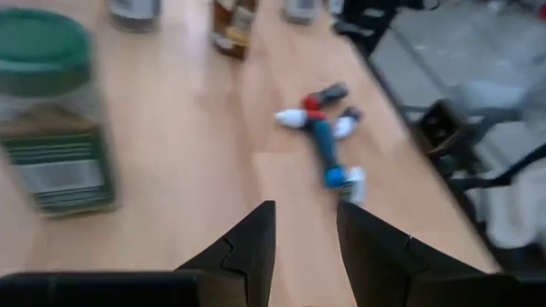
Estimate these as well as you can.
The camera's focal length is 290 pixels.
Work out where to send the fingers, relative to themselves, to reach the green-lidded spice jar seen at 46,109. (in cm) Just the number. Count right and up and forward as positive.
Answer:
[-11, +4, +2]
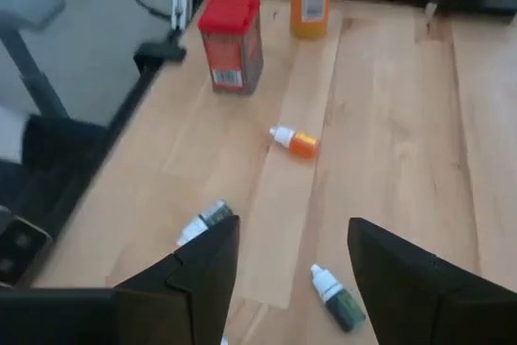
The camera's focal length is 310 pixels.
Work out where to send the fingers, relative to themselves, to reach the white cap seen at 327,286. (in cm) Just the number. Positive means right and up and forward.
Answer:
[+3, -9, +8]
